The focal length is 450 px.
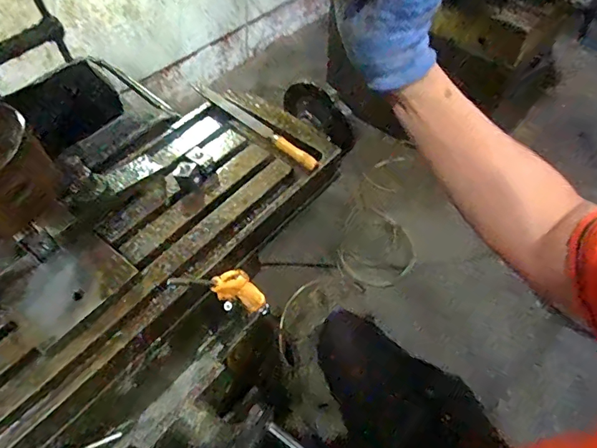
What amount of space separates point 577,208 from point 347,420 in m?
0.519

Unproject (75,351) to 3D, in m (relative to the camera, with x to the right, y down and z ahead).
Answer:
(-0.246, 0.140, 0.490)

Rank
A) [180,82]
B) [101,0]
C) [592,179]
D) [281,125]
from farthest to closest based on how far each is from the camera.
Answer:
1. [180,82]
2. [101,0]
3. [281,125]
4. [592,179]

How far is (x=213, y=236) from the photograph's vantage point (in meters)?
0.584

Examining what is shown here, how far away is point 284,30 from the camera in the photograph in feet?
7.558

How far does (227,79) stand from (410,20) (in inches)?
82.09

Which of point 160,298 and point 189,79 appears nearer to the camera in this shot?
point 160,298

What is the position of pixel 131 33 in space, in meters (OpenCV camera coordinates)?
(-0.655, -0.749, 1.752)

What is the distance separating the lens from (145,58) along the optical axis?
1862 mm

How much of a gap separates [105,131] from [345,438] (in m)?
0.607

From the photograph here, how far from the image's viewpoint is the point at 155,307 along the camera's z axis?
531mm

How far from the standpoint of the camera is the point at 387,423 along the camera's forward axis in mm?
716

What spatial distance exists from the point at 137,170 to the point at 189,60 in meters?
1.673

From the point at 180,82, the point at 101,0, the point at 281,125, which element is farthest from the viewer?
the point at 180,82

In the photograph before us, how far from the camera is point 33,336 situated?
0.487m

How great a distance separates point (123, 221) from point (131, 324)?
146 mm

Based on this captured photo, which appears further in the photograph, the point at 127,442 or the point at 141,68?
the point at 141,68

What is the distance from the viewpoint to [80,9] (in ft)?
5.067

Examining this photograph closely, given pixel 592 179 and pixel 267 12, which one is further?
pixel 267 12

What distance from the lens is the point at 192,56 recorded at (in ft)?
6.882

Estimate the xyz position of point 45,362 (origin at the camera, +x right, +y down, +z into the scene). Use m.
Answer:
(-0.271, 0.149, 0.477)

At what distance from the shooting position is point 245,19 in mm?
2099

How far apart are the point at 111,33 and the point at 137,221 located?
1.378 metres
